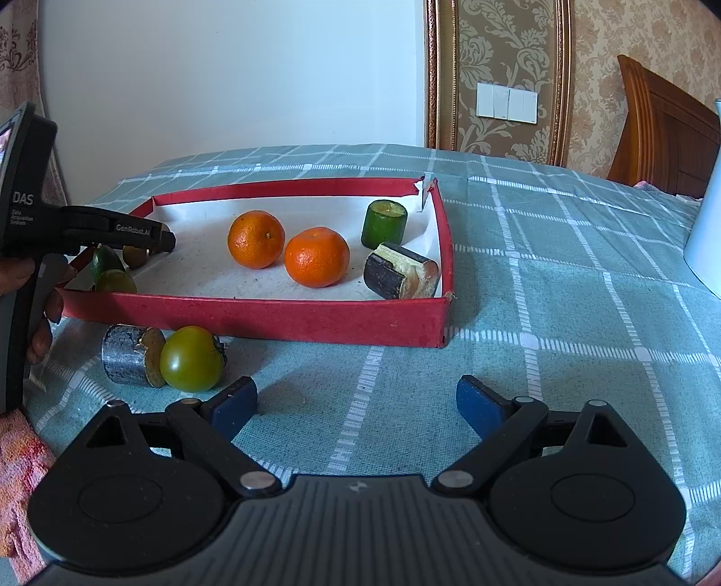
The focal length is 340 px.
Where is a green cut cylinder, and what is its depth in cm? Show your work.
Position in the image: (386, 218)
Edges: (364, 221), (404, 230)
Apparent span = √((404 - 364)² + (230 - 221)²) = 41 px
Physical span ≈ 3.2 cm
Depth = focal length × physical span / apparent span = 340 × 3.2 / 41 = 26.5 cm
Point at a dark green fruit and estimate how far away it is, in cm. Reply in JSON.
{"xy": [106, 259], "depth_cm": 23.0}
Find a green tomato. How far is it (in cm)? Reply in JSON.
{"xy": [191, 357], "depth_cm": 14.8}
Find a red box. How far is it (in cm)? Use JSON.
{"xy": [409, 322], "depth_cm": 17.0}
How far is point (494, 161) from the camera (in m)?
0.510
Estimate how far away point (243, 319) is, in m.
0.178
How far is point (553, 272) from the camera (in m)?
0.239
